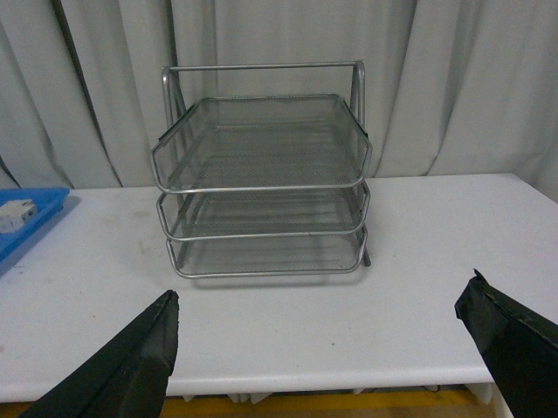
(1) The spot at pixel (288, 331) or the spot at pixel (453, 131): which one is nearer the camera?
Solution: The spot at pixel (288, 331).
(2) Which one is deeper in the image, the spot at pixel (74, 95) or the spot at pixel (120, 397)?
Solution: The spot at pixel (74, 95).
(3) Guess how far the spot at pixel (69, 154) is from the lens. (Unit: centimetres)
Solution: 70.9 centimeters.
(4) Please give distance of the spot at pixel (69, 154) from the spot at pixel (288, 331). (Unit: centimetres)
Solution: 59.0 centimeters.
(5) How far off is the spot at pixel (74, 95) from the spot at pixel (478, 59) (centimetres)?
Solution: 73.5 centimeters.
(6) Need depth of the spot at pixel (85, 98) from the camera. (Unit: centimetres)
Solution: 67.0 centimeters.
